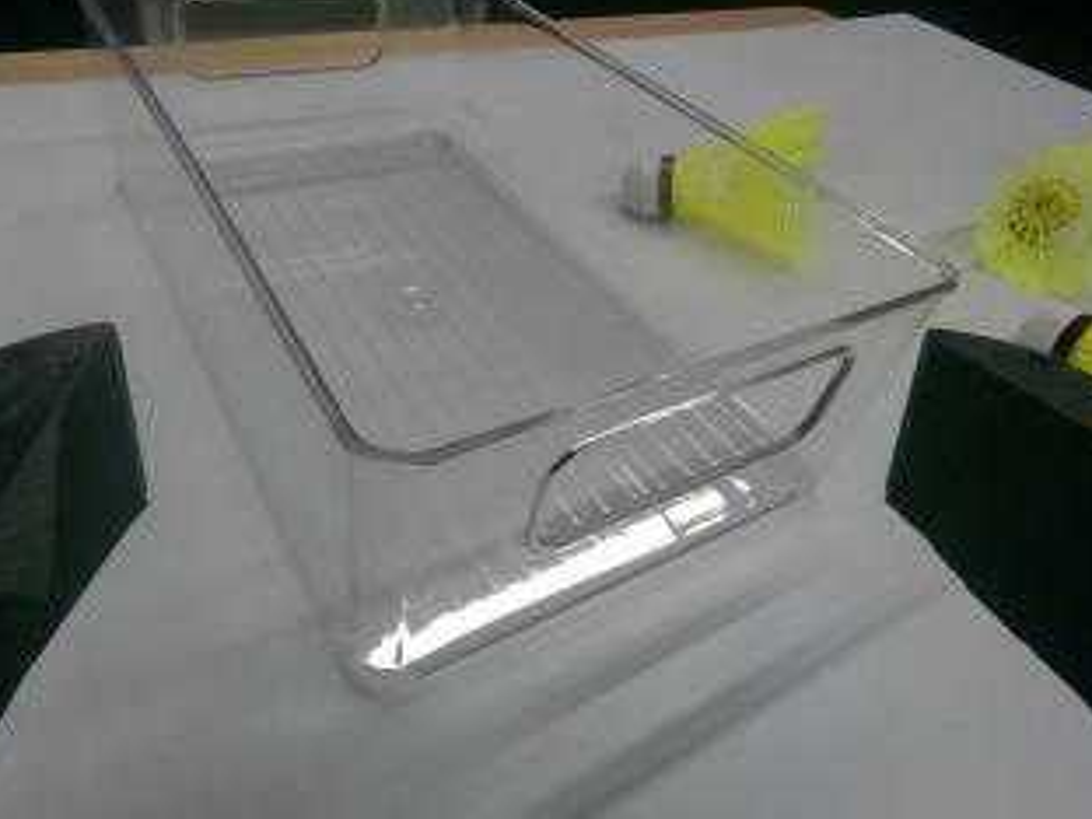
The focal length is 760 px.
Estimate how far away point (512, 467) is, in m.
0.127
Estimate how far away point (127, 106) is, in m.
0.219
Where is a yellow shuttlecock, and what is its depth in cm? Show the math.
Position in the image: (1076, 204)
Opposite edges: (1071, 145), (1071, 292)
Apparent size = 292 − 145 = 147 px
Real size ≈ 6.3 cm
Depth = focal length × real size ÷ apparent size = 760 × 6.3 ÷ 147 = 32.6 cm
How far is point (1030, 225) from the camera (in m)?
0.338
